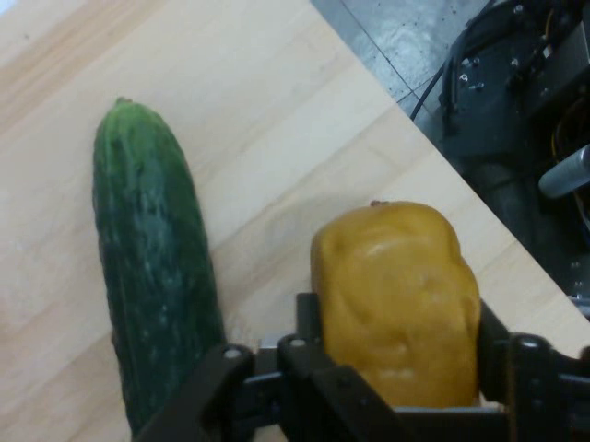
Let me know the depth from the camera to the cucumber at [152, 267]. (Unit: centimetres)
18.6
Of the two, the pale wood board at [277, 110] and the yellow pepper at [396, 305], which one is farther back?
pale wood board
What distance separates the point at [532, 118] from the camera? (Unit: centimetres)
62.6
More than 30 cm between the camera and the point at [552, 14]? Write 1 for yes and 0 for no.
1
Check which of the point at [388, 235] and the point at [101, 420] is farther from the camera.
point at [101, 420]
